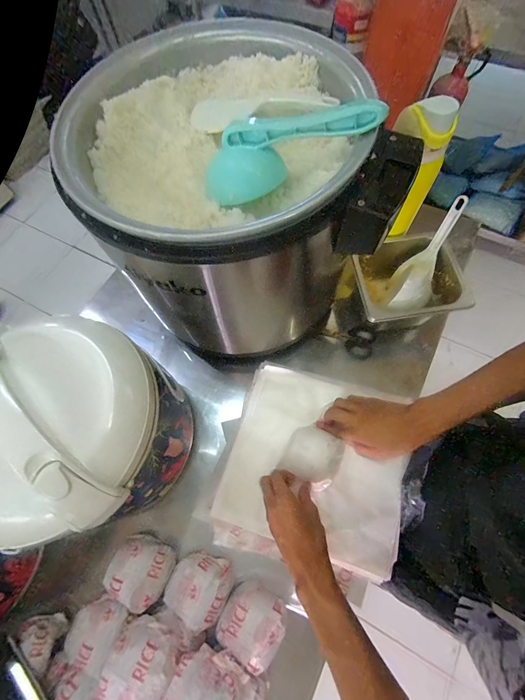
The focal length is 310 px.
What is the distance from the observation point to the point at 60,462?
0.280 m

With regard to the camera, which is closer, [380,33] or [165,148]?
[165,148]

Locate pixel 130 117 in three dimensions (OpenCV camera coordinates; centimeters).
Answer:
(-16.5, -29.0, 38.3)

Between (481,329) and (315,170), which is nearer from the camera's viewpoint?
(315,170)

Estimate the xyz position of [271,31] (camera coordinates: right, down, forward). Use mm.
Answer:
(12, -406, 391)

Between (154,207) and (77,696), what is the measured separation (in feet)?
2.022

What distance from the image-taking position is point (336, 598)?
13.39 inches

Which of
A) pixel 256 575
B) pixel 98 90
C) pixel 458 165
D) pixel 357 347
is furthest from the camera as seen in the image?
pixel 458 165

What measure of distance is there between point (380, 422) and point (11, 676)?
57.0 cm

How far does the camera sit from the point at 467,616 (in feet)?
1.016

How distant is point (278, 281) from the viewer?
0.487 meters

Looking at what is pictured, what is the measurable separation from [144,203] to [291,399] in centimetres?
37.0

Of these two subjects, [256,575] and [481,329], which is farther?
[481,329]

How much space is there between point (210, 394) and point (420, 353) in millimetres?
393

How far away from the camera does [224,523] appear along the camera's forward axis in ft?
1.542

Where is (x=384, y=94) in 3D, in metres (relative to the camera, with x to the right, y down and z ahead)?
(0.420, -0.879, 1.056)

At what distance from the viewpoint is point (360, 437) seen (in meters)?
0.466

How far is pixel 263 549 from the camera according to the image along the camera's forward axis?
1.512 ft

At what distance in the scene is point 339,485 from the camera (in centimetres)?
48.6

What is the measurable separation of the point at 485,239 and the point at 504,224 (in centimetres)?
9.0

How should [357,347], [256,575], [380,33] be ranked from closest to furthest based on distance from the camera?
[256,575] < [357,347] < [380,33]

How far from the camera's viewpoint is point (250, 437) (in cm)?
51.3

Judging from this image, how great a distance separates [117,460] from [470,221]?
5.464 ft
